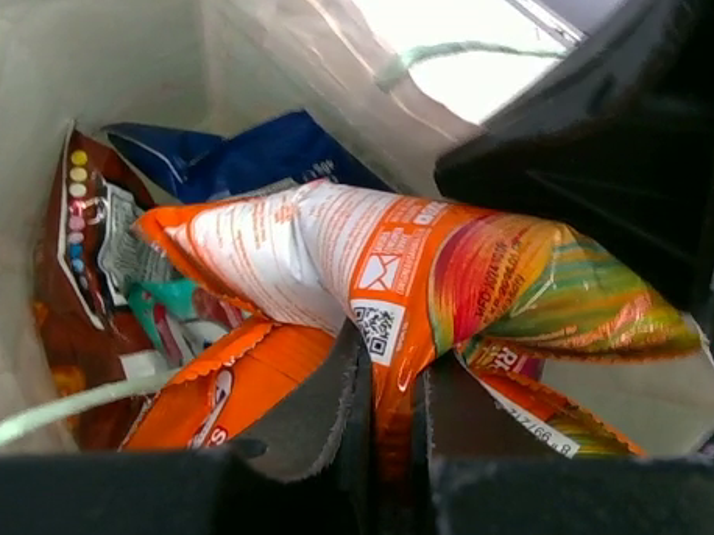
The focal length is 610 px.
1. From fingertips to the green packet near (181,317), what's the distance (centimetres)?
13.6 cm.
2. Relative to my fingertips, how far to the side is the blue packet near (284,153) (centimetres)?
4.6 cm to the left.
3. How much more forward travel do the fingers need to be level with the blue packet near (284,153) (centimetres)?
7.8 cm.
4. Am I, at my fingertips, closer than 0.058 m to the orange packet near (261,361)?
Yes.
